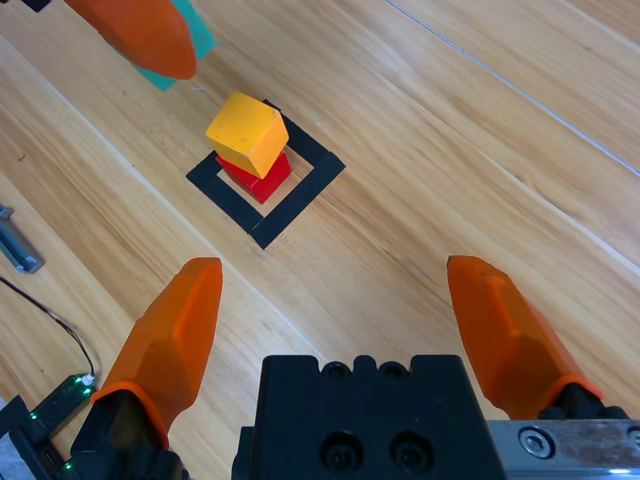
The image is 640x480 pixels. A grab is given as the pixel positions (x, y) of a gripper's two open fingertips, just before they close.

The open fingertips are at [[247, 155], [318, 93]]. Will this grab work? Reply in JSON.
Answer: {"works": false, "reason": "finger_hits_object"}

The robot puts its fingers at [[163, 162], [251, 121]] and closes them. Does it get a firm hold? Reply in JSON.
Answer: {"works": false, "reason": "finger_hits_object"}

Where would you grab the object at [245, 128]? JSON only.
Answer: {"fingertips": [[209, 167], [296, 121]]}

